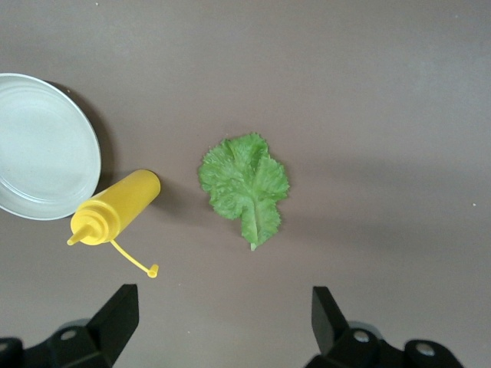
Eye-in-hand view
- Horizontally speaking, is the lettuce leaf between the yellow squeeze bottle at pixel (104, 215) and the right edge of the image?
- yes
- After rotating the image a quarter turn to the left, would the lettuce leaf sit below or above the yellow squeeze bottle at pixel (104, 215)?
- above
